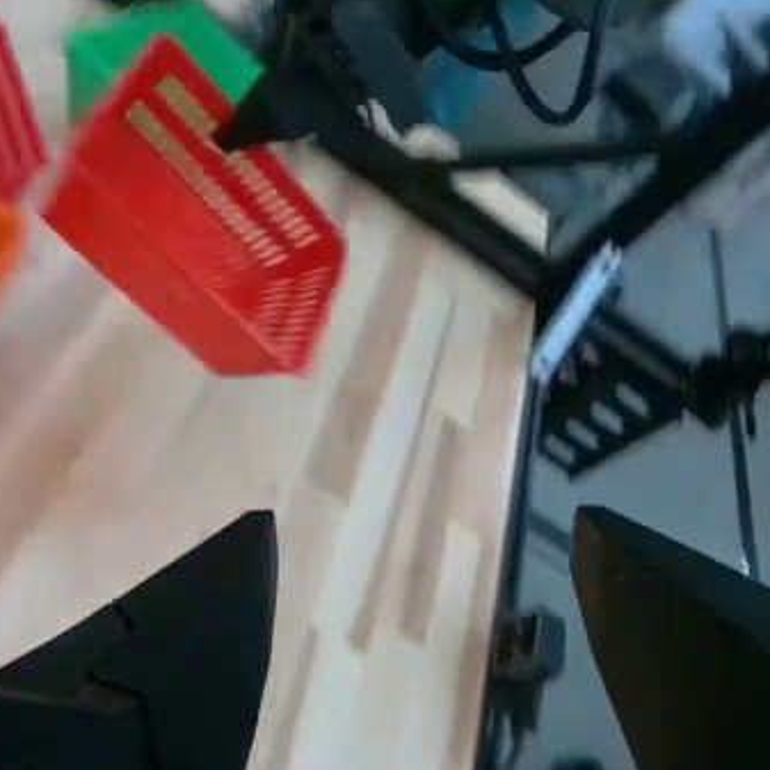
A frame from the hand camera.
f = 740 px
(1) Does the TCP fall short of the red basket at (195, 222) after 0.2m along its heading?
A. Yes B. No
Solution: A. Yes
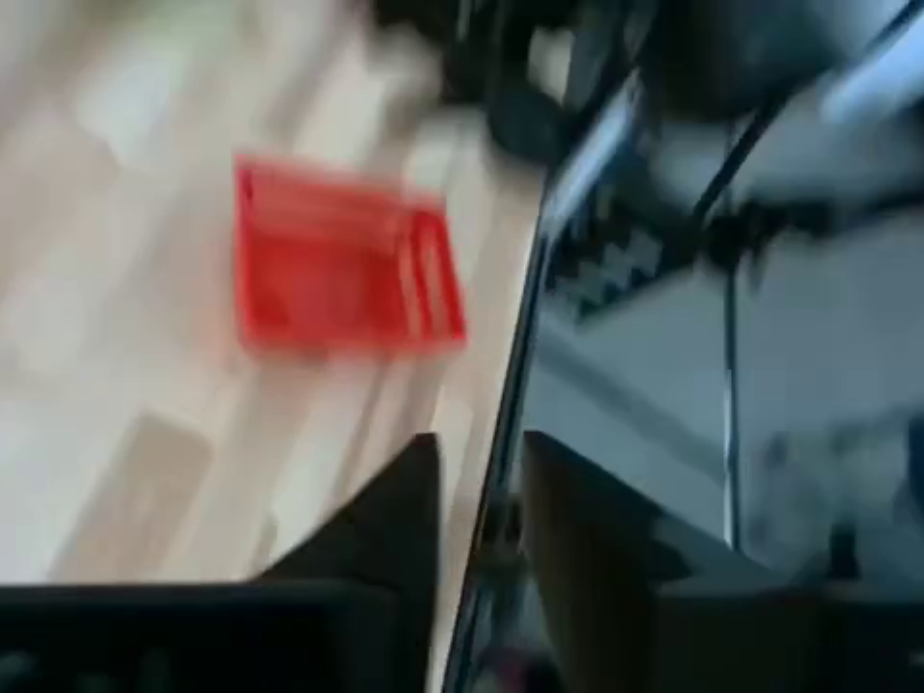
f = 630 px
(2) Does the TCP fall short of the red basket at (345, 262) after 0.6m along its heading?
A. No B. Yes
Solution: A. No
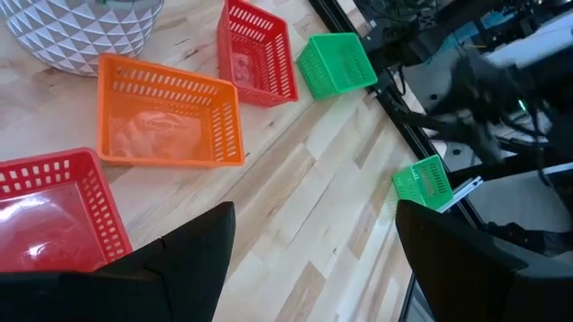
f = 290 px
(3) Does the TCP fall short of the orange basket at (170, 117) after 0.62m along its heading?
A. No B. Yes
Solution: A. No
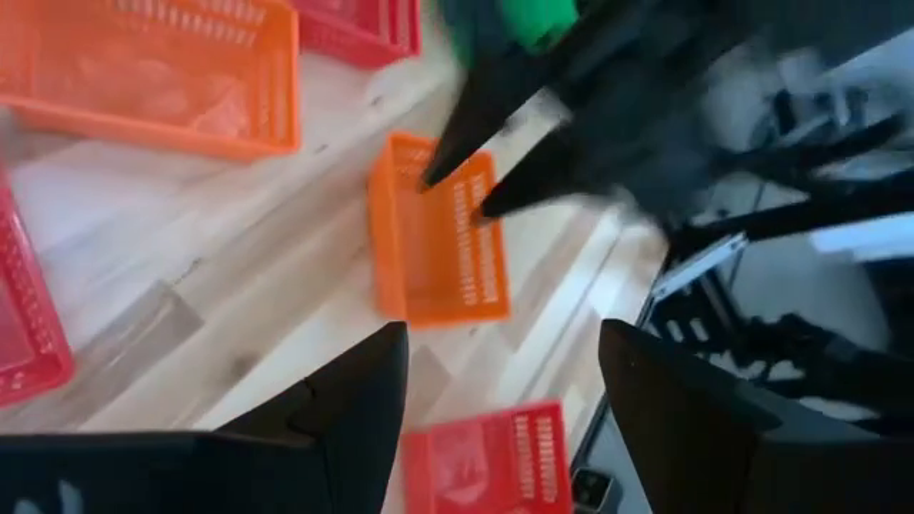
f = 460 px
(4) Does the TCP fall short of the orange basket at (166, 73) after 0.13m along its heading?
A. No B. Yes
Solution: B. Yes
